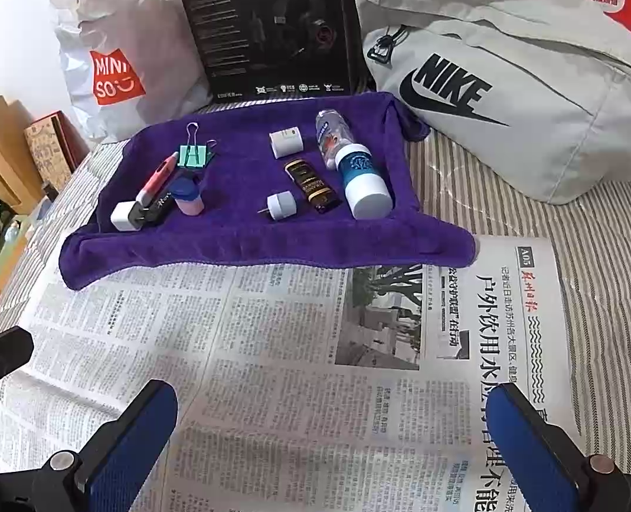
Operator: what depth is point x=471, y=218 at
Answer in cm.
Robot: approx. 31.4cm
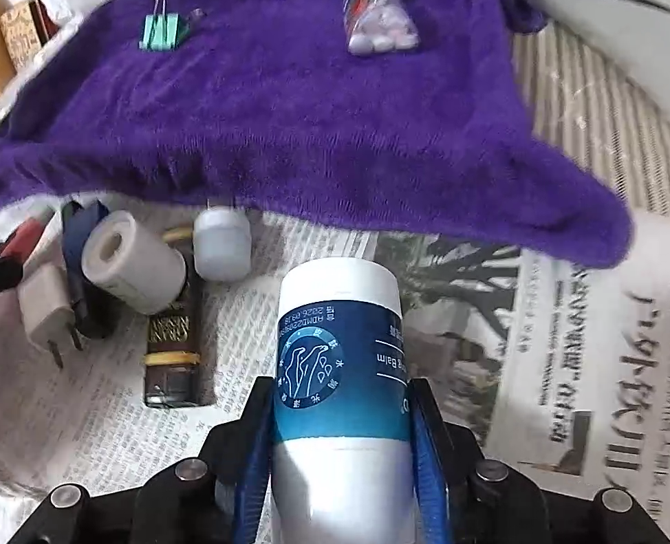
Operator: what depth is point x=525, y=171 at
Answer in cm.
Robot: approx. 13.3cm
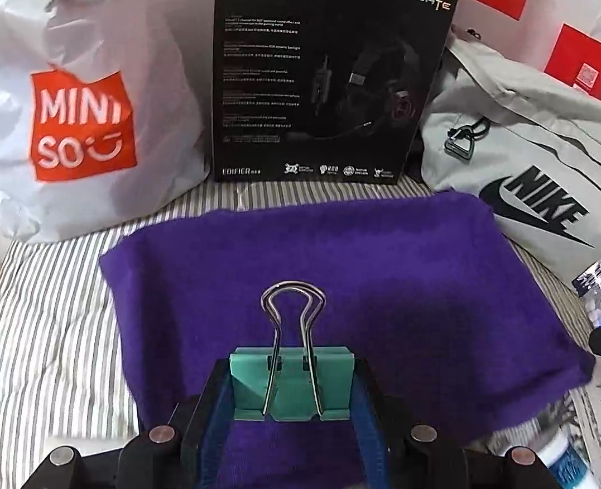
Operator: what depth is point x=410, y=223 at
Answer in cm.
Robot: approx. 31.6cm
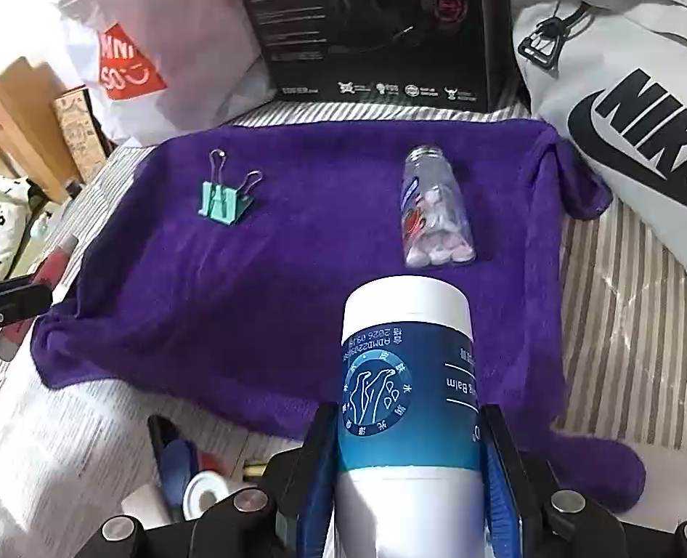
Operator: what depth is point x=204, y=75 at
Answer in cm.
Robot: approx. 38.0cm
